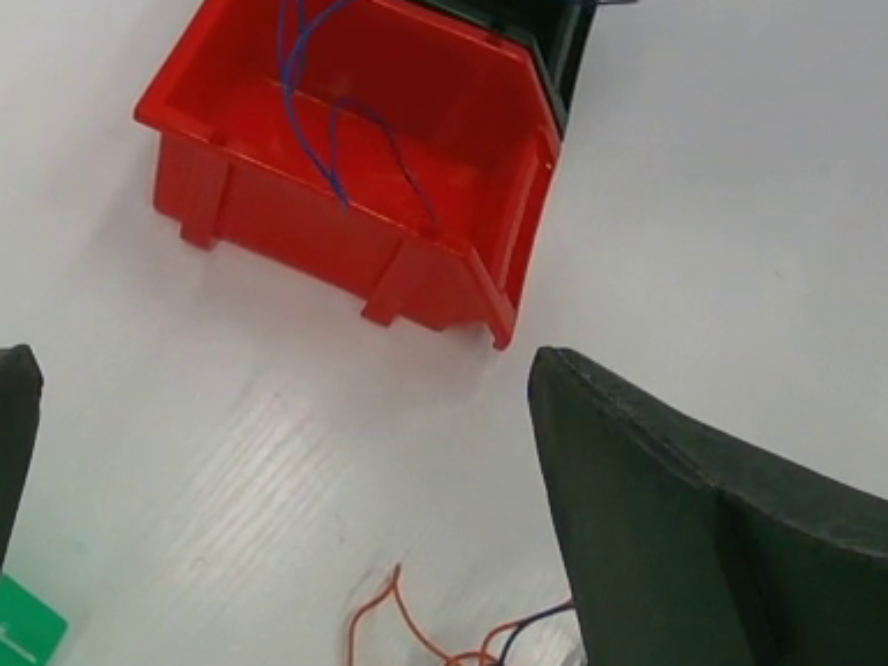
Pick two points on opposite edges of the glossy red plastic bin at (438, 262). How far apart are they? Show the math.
Real size ~ 18.2 cm
Edges: (165, 64), (536, 219)
Apparent size = sqrt((536 - 165)**2 + (219 - 64)**2) = 402 px
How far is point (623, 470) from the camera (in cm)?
10.8
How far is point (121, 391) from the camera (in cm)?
37.3
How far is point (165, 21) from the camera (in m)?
0.473
